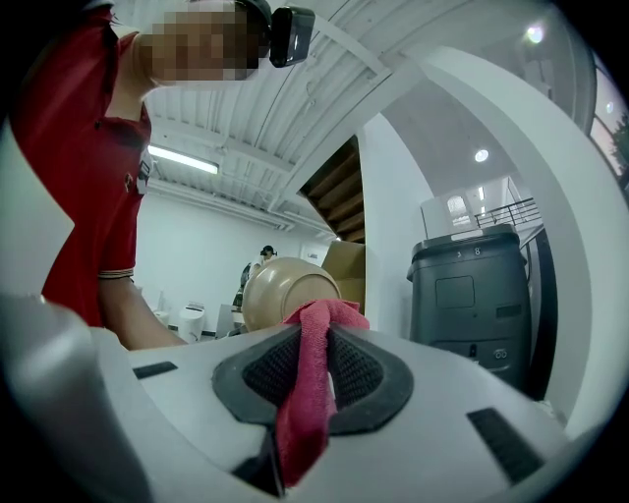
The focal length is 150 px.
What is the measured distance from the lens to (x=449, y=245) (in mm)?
490

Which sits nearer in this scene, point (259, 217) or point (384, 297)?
point (384, 297)

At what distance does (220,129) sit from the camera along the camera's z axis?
1.449 metres

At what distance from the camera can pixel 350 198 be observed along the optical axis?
223.8 cm

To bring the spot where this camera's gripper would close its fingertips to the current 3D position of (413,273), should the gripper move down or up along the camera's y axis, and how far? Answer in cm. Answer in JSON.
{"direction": "down", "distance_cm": 6.2}

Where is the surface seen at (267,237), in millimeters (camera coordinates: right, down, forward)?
(-1249, -343, 3669)

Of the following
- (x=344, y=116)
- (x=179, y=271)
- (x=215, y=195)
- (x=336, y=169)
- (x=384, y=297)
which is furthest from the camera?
(x=215, y=195)

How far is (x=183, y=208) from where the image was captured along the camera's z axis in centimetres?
258.2

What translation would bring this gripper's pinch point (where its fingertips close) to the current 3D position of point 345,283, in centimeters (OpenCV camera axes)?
(19.3, 16.0, 83.1)

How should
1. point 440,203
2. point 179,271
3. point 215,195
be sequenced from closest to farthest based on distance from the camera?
1. point 440,203
2. point 179,271
3. point 215,195

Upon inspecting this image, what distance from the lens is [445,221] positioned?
4.237 ft

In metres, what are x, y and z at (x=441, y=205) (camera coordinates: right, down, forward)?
(1.425, -0.512, 1.356)

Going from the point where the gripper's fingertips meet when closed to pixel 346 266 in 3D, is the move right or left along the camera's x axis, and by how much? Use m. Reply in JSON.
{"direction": "right", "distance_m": 0.186}

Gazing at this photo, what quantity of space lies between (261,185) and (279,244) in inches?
64.60

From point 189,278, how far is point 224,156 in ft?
8.003

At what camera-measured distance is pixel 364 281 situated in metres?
1.042

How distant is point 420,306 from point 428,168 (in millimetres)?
3699

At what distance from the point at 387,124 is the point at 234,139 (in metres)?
2.518

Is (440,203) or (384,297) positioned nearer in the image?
(384,297)

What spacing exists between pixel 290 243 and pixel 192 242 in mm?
2377

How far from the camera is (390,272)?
831mm

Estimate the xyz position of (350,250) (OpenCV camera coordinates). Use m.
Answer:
(0.190, -0.003, 0.821)

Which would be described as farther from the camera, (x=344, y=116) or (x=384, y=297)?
(x=344, y=116)

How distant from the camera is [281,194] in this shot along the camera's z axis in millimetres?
2494

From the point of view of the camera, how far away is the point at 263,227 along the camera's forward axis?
3.648 metres

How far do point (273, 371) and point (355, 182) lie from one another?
7.120 feet

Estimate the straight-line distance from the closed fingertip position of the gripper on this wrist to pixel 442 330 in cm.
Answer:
65.5
